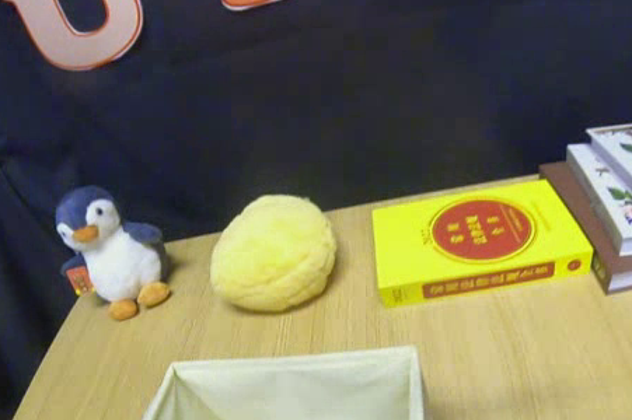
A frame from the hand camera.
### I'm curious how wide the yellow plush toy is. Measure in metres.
approximately 0.149 meters

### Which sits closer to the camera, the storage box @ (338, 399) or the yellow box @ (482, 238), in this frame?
the storage box

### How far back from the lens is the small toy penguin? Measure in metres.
approximately 0.646 meters

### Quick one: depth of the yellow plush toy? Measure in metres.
approximately 0.546 meters

